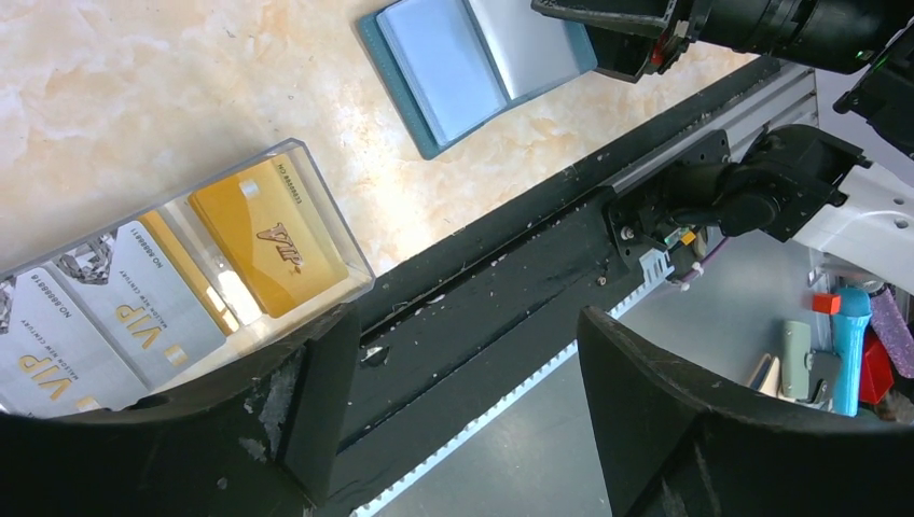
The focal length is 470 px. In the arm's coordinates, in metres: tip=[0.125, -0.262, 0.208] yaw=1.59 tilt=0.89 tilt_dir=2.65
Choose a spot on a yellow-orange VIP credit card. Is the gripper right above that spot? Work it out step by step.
Yellow-orange VIP credit card: pixel (255, 210)
Going straight down, the gripper lands at: (326, 260)
Gap right in the picture ≈ -0.039 m
Gap up in the picture ≈ 0.032 m
Picture right, in the arm's axes = (cos(yaw), sin(yaw)) = (cos(1.59), sin(1.59)) = (-0.019, 1.000)
Picture up, in the arm's axes = (-sin(yaw), cos(yaw)) = (-1.000, -0.019)
Move = gap right · picture right + gap up · picture up = -0.039 · (-0.019, 1.000) + 0.032 · (-1.000, -0.019) = (-0.031, -0.040) m
Target = tip + move = (0.125, -0.262) + (-0.031, -0.040) = (0.094, -0.302) m
Distance to move = √((-0.031)² + (-0.040)²) = 0.051 m
Lined up (within 0.02 m)? 0.051 ≥ 0.02, so no
